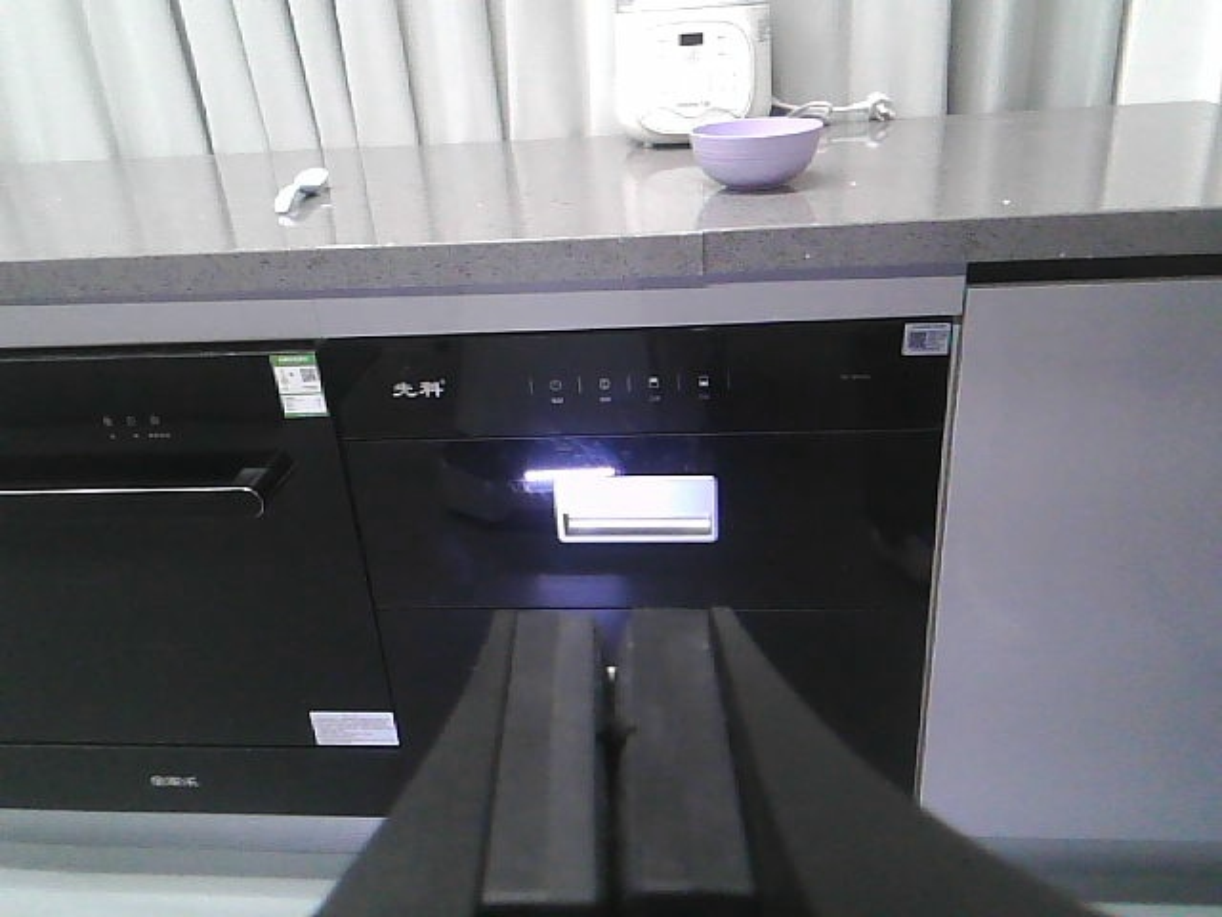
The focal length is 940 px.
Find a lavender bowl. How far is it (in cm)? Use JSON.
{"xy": [753, 153], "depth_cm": 91.3}
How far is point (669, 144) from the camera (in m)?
1.265
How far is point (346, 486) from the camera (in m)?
0.972
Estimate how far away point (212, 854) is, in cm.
121.5
